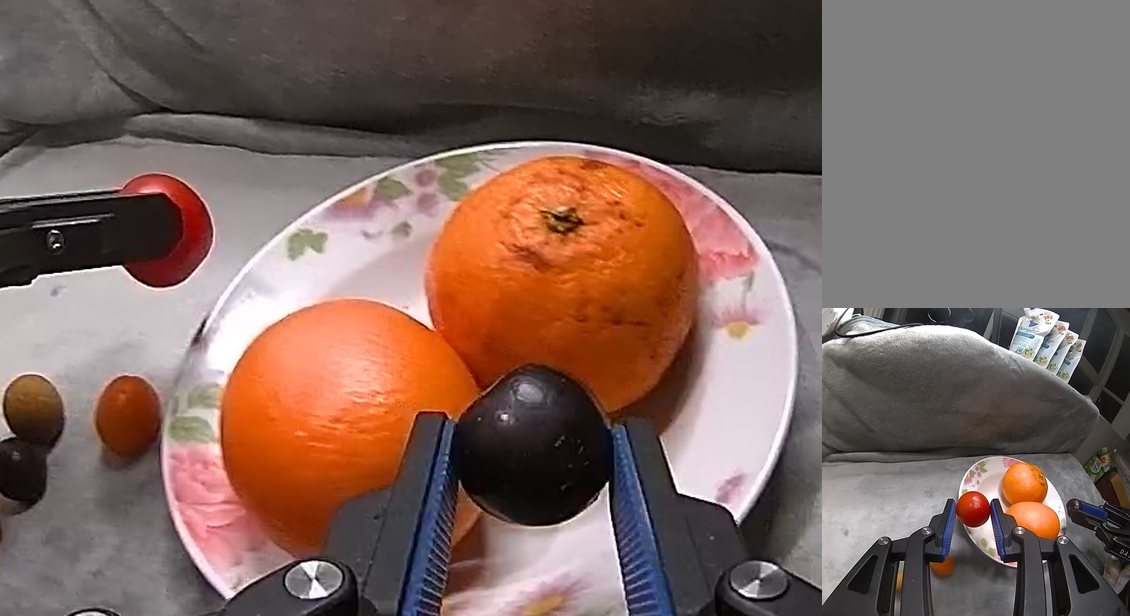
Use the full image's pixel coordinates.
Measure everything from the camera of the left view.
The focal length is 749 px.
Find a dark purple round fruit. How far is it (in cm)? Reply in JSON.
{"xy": [534, 461], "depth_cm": 11.2}
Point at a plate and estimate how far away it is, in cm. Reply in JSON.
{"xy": [763, 321], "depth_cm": 18.5}
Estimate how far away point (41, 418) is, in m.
0.234
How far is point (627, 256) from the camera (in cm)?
17.6
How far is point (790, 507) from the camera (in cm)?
17.2
